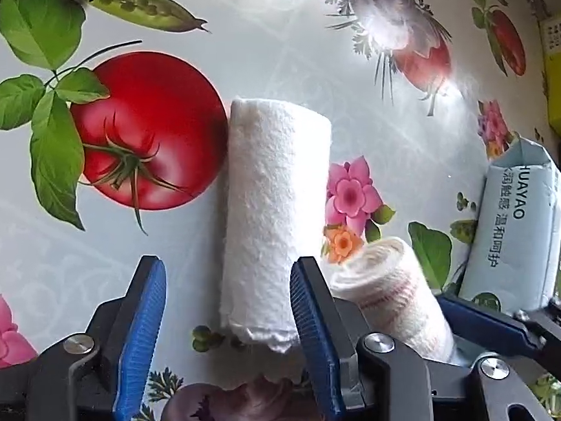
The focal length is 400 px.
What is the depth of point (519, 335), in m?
0.130
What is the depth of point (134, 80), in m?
0.162
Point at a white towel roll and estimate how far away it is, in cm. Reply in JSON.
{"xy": [278, 145], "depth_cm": 16.0}
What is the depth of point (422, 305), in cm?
14.2
